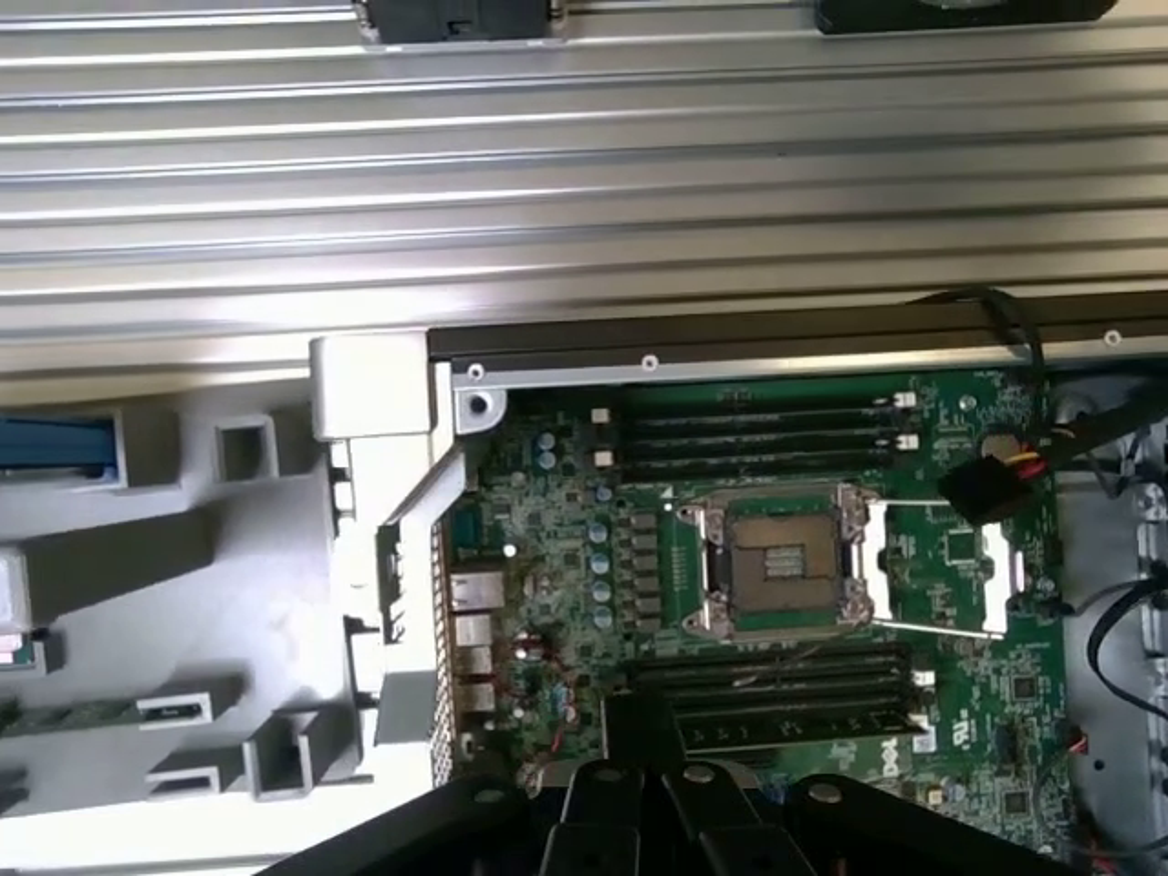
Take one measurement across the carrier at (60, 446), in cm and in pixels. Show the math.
Physical size ≈ 2.5 cm
Edge pixels: (60, 474), (61, 416)
Size in the image = √((61 − 60)² + (474 − 416)²) = 58 px
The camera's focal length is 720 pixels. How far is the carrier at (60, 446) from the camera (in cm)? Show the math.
Distance = focal length × physical size ÷ size in the image = 720 × 2.5 ÷ 58 = 31.0 cm
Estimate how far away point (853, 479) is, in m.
0.361
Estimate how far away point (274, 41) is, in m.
0.372
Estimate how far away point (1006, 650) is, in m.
0.365
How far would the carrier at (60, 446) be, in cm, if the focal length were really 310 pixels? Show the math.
Distance = focal length × physical size ÷ size in the image = 310 × 2.5 ÷ 58 = 13.4 cm
